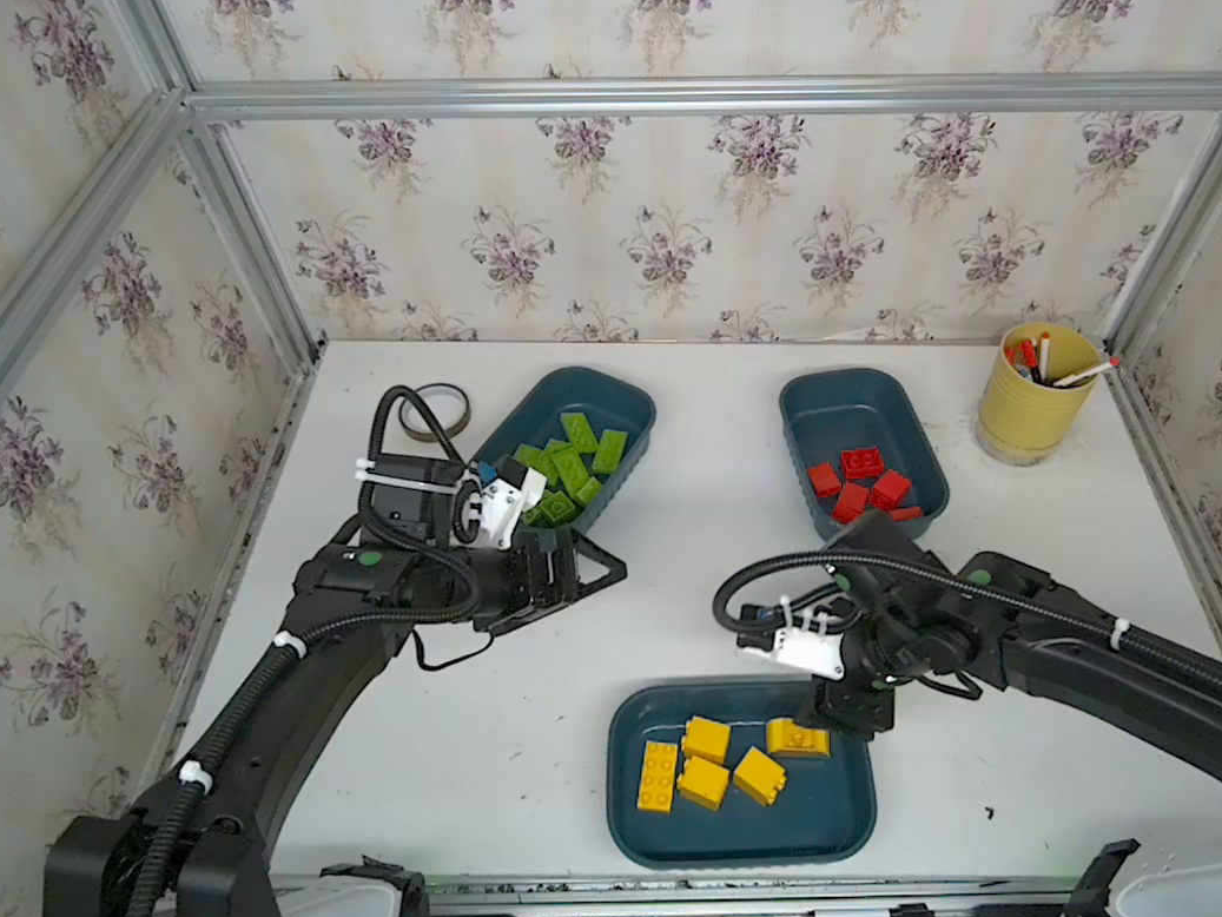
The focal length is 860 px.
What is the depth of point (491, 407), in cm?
115.6
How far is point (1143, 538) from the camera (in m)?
1.050
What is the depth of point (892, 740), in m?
0.878
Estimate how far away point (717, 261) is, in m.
1.180
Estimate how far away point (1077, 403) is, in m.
1.025
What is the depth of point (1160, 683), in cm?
49.5
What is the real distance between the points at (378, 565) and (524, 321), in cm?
69.5
